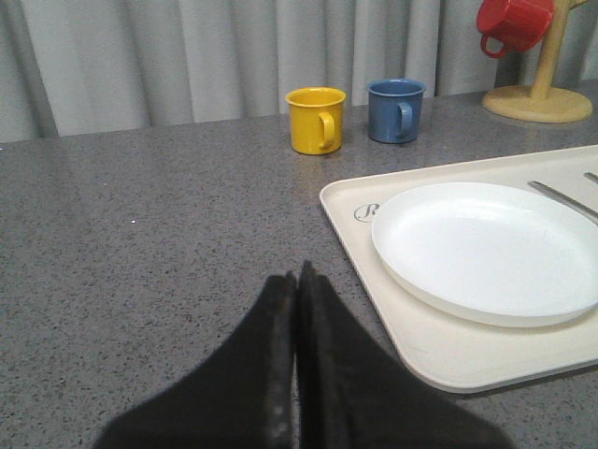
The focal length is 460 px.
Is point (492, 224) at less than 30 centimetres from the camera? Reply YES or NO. NO.
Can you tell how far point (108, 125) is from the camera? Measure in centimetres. 68.9
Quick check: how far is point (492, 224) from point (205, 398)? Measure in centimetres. 40.9
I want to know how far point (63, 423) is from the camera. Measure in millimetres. 266
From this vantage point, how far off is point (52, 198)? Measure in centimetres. 50.9
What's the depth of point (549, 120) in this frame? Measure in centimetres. 65.5
